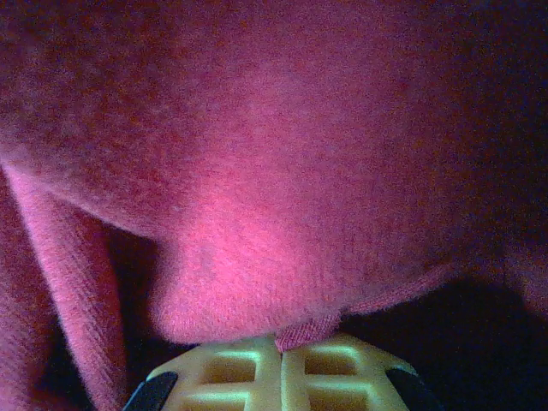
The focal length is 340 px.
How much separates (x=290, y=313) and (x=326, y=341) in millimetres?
11

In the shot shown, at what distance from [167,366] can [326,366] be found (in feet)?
0.110

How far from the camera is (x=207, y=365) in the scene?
0.068 meters

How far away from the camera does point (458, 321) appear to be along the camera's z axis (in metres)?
0.096

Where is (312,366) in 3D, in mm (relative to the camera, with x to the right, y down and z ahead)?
(8, 34, 71)

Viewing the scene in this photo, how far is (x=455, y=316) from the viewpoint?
96mm

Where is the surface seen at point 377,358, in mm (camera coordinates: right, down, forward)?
(20, 31, 67)

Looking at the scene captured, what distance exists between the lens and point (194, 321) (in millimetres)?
73

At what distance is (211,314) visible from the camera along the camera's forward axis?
7.2 centimetres

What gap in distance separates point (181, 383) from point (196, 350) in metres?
0.011

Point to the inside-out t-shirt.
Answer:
(282, 171)

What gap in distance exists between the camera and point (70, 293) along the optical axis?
2.82 inches

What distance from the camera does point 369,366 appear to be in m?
0.064

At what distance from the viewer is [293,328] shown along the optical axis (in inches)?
2.90
